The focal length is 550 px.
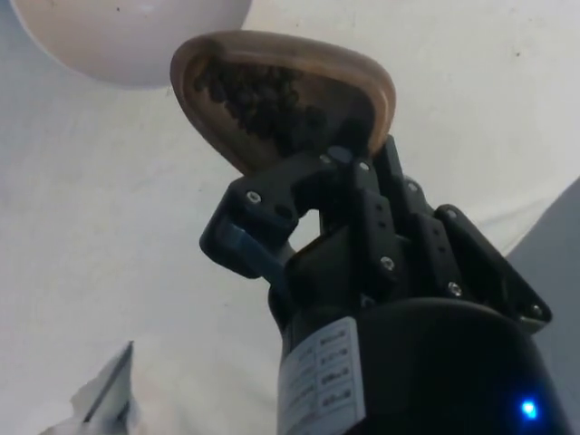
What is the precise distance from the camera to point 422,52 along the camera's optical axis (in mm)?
437

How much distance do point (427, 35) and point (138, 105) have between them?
224mm

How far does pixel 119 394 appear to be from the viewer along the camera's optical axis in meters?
0.637

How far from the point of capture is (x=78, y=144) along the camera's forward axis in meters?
0.385

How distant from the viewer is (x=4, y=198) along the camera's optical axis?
0.394m

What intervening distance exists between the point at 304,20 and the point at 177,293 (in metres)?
0.291

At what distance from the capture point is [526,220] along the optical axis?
2.266 ft

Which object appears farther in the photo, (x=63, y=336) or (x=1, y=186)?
(x=63, y=336)

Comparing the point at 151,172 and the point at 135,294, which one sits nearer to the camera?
the point at 151,172

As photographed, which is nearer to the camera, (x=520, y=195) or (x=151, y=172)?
(x=151, y=172)

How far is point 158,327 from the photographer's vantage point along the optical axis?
57.4cm

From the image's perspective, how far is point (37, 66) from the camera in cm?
33.6

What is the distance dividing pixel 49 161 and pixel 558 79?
1.469 ft

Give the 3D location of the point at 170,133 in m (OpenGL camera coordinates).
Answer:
(-0.089, 0.069, -0.406)

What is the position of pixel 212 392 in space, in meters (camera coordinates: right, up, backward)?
(-0.103, -0.215, -0.719)

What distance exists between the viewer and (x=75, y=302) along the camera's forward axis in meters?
0.499

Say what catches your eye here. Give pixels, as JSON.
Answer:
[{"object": "dark coffee beans", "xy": [259, 94]}]

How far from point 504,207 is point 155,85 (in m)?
0.475
